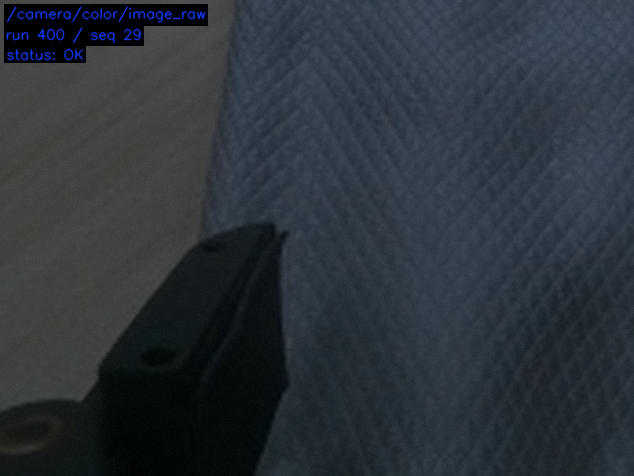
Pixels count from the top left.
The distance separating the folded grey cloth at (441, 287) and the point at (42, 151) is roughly 8cm.
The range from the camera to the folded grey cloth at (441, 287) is 12cm.
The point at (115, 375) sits 7cm from the camera.
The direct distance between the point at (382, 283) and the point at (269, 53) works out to 5cm.
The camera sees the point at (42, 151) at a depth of 15cm.
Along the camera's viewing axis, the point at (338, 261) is 13cm out.
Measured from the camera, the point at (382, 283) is 12cm away.
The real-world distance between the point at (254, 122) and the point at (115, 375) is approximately 8cm.
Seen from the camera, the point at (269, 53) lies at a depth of 15cm.
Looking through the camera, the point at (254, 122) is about 14cm away.
